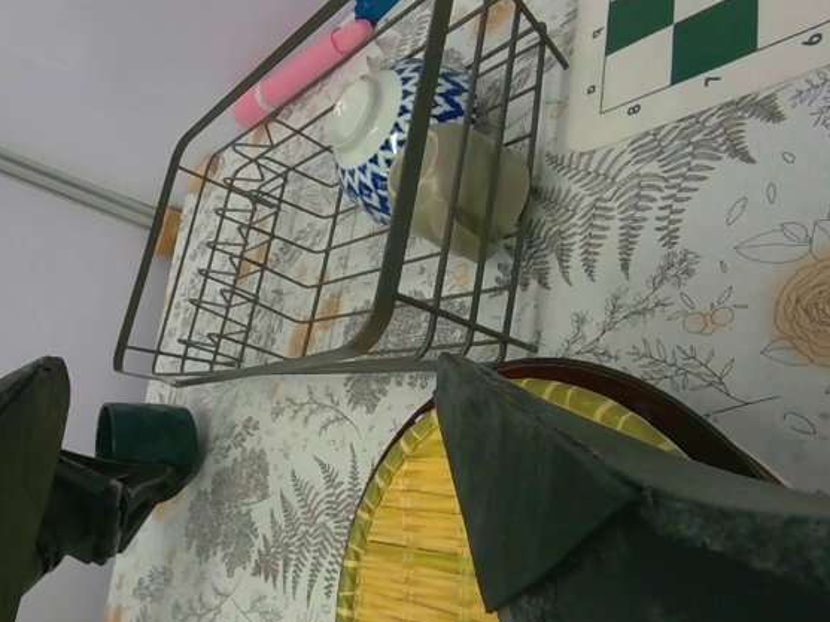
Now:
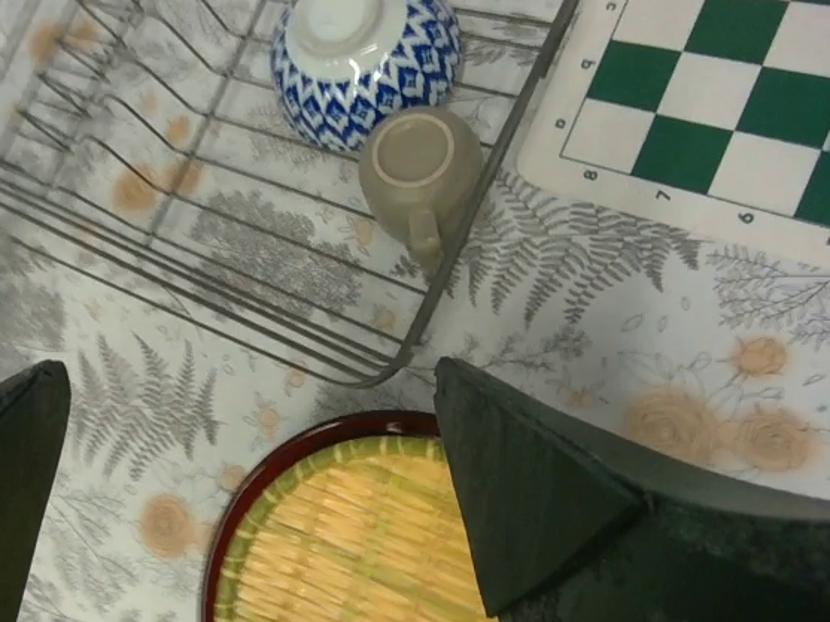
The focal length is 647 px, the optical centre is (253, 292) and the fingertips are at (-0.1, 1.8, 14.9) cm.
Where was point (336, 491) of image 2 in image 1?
[418, 486]
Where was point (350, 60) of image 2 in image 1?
[370, 137]
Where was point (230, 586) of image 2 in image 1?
out of view
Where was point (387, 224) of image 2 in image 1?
[427, 238]
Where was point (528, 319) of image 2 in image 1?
[626, 268]
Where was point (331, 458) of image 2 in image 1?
[401, 453]
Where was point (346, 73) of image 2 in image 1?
[372, 149]
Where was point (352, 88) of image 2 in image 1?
[380, 157]
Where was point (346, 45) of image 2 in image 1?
[360, 128]
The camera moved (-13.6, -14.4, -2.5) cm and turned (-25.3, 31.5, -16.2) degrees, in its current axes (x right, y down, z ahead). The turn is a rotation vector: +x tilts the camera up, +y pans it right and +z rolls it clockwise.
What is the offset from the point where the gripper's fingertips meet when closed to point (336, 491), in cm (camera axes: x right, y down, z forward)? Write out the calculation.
Match in image 1: (418, 486)
Lens distortion: small
Without the rotation = (418, 486) rotated by (25.3, -31.5, 16.2) degrees = (33, 177)
Disparity in y = 177 − 491 = -314 px
Pixels from centre = 177 − 292 = -115 px
Depth = (focal length × move down − pixels from centre × move ahead) ÷ disparity = (647 × (-14.4) − (-115) × (-2.5)) ÷ (-314) = (-9316.8 − 287.5) ÷ (-314) = -9604.3 ÷ (-314) = 30.6 cm
Right of the camera = (x − centre x) × depth ÷ focal length = (336 − 253) × 30.6 ÷ 647 = 3.9 cm
Down from the camera = (y − centre y) × depth ÷ focal length = (491 − 292) × 30.6 ÷ 647 = 9.4 cm
From the fingertips = (right, down, depth) − fingertips = (3.9, 9.4, 30.6) − (-0.1, 1.8, 14.9) = (4.0, 7.6, 15.7) cm
Between the fingers? no
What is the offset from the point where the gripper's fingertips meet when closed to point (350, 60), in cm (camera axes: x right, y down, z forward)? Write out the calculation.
Match in image 1: (370, 137)
Lens distortion: small
Without the rotation = (370, 137) rotated by (25.3, -31.5, 16.2) degrees = (87, -249)
Disparity in y = -249 − 60 = -309 px
Pixels from centre = -249 − 292 = -541 px
Depth = (focal length × move down − pixels from centre × move ahead) ÷ disparity = (647 × (-14.4) − (-541) × (-2.5)) ÷ (-309) = (-9316.8 − 1352.5) ÷ (-309) = -10669.3 ÷ (-309) = 34.5 cm
Right of the camera = (x − centre x) × depth ÷ focal length = (350 − 253) × 34.5 ÷ 647 = 5.2 cm
Down from the camera = (y − centre y) × depth ÷ focal length = (60 − 292) × 34.5 ÷ 647 = -12.4 cm
From the fingertips = (right, down, depth) − fingertips = (5.2, -12.4, 34.5) − (-0.1, 1.8, 14.9) = (5.3, -14.2, 19.6) cm
Between the fingers? no
